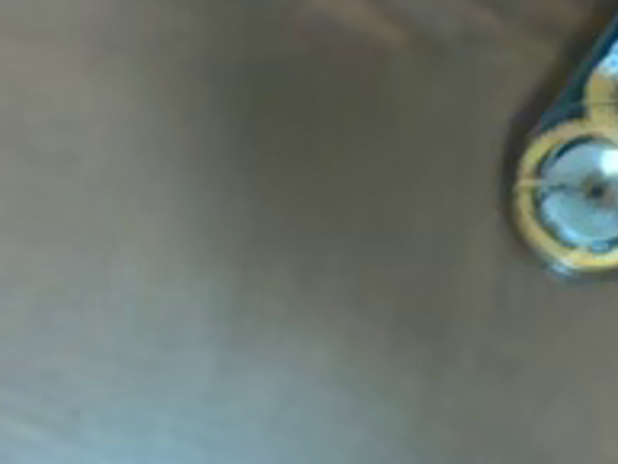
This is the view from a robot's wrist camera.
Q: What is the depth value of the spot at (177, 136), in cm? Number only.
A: 28.3
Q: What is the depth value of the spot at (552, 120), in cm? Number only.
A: 27.6
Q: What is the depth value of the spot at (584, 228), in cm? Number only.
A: 27.1
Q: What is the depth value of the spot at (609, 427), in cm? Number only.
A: 27.6
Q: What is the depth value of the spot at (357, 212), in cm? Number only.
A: 28.2
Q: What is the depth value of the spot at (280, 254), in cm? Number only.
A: 28.0
